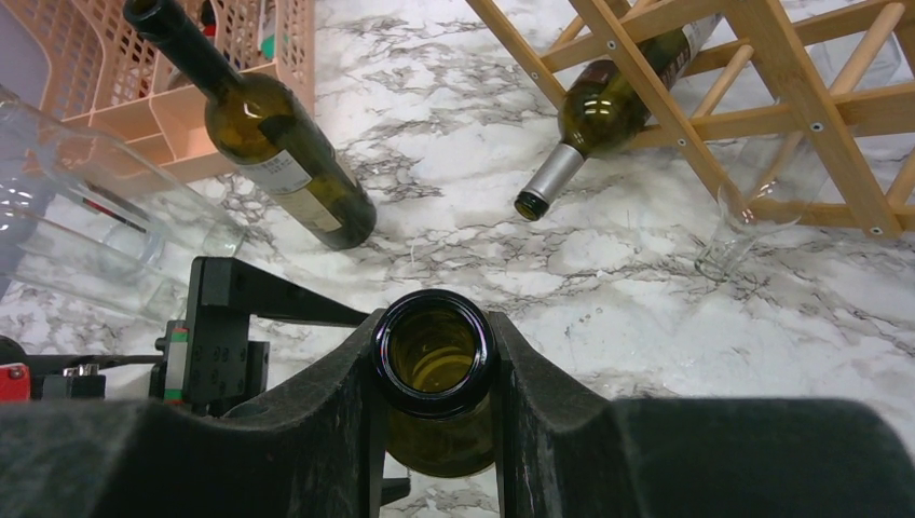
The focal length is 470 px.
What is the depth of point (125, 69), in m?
0.630
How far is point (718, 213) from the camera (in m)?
0.454
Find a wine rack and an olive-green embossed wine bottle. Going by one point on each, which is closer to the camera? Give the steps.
Wine rack: at (815, 112), depth ≈ 29.4 cm
Olive-green embossed wine bottle: at (433, 442), depth ≈ 12.8 cm
Compare the depths: 12.8 < 29.4
Closer to the camera: olive-green embossed wine bottle
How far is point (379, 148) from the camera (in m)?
0.563
